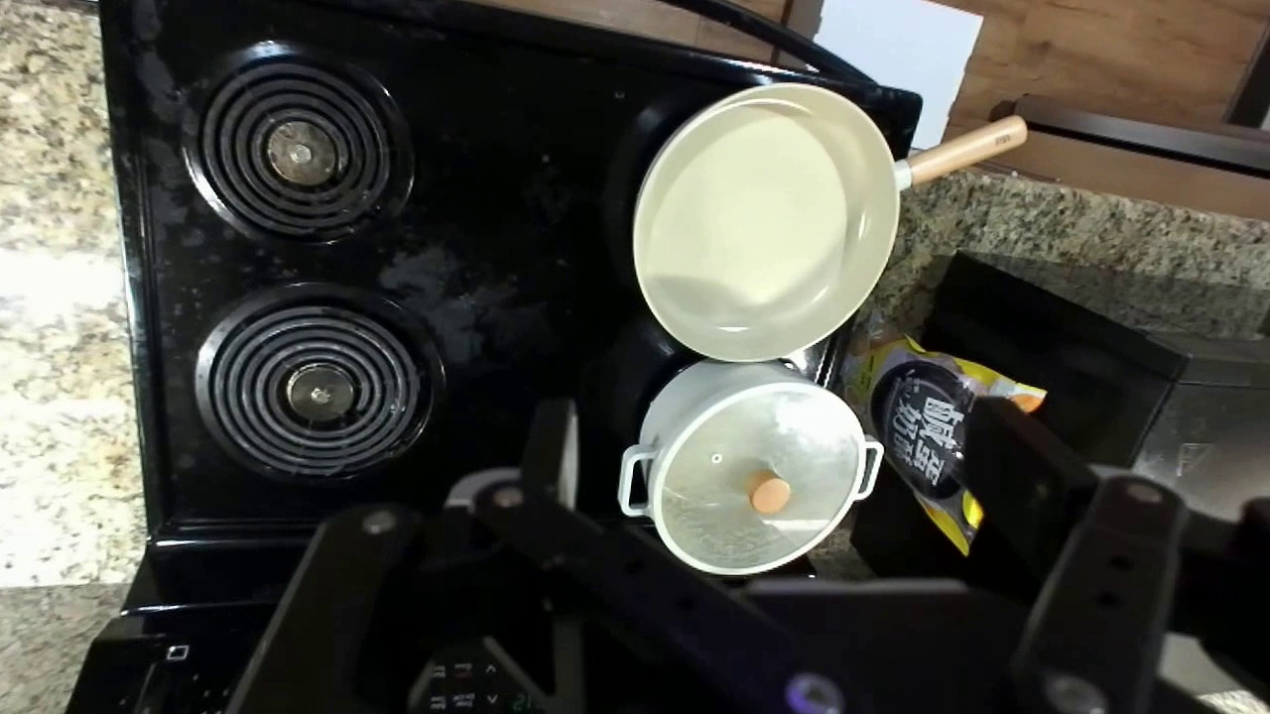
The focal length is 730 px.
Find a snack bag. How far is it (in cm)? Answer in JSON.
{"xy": [923, 427], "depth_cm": 83.5}
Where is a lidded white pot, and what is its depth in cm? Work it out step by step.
Position in the image: (734, 476)
Edge pixels: (659, 393), (826, 536)
Size in pixels = sqrt((826 - 659)^2 + (536 - 393)^2) = 220 px
True size: about 26.3 cm
Depth = focal length * true size / size in pixels = 730 * 26.3 / 220 = 87.3 cm
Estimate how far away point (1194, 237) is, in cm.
105.3
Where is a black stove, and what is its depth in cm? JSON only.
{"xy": [496, 249], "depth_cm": 74.0}
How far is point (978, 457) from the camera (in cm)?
15.6
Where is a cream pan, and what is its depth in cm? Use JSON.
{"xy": [759, 199], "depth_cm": 77.3}
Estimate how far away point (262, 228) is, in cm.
66.2
